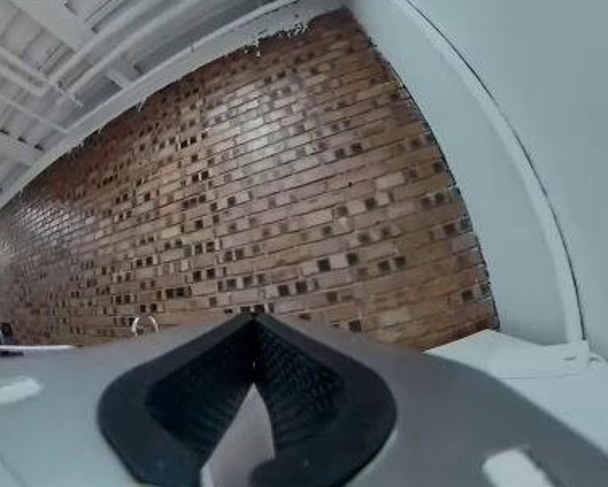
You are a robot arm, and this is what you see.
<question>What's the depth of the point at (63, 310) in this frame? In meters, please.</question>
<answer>1.213 m, roughly.</answer>
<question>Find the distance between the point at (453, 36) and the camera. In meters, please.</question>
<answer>Roughly 0.478 m.</answer>
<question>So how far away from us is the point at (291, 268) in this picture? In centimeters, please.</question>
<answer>96.1 cm, roughly.</answer>
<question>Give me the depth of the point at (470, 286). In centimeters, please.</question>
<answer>The depth is 82.6 cm.</answer>
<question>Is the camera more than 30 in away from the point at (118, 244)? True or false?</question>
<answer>True.</answer>
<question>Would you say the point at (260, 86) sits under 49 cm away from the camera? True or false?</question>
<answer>False.</answer>
